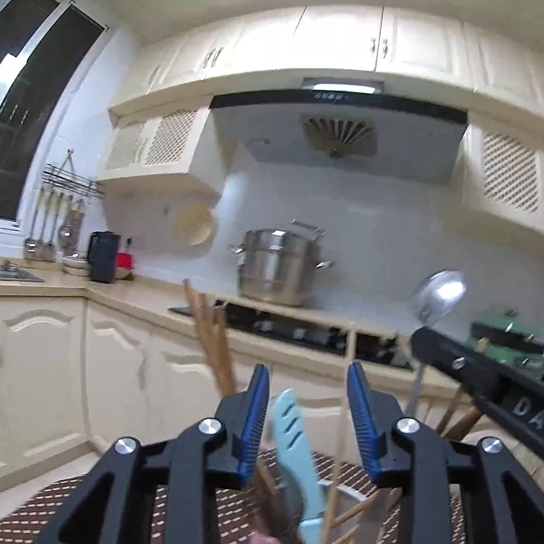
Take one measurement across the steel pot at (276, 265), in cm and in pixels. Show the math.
Physical span ~ 28.6 cm
Opposite edges: (237, 276), (318, 257)
Span in pixels = sqrt((318 - 237)**2 + (276 - 257)**2) = 83 px
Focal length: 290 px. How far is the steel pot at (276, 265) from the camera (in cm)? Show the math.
Depth = focal length * physical span / span in pixels = 290 * 28.6 / 83 = 99.9 cm
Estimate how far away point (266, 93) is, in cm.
78.5
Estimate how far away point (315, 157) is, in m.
1.198
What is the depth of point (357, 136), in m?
0.960
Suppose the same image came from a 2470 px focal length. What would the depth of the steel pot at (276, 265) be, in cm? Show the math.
Depth = focal length * physical span / span in pixels = 2470 * 28.6 / 83 = 851.1 cm
